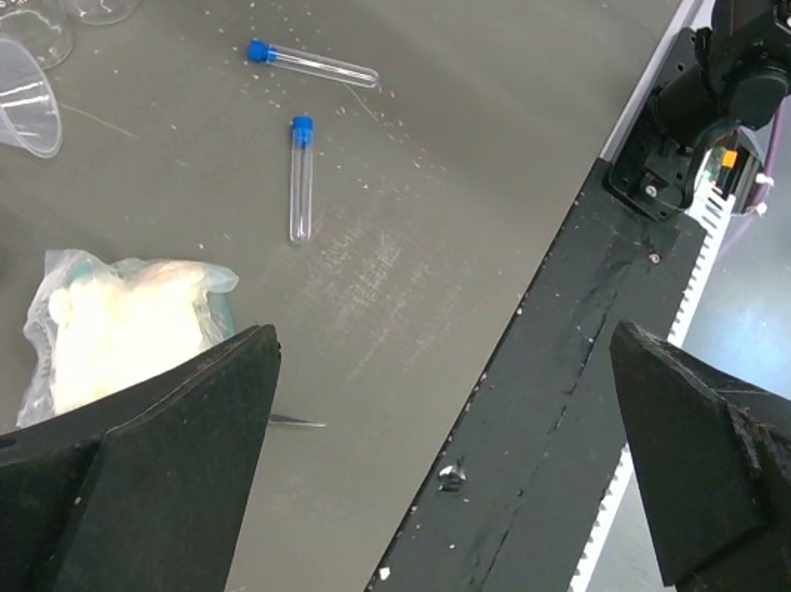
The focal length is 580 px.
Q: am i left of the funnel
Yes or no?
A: no
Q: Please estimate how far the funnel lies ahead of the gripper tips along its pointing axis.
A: 6.7 in ahead.
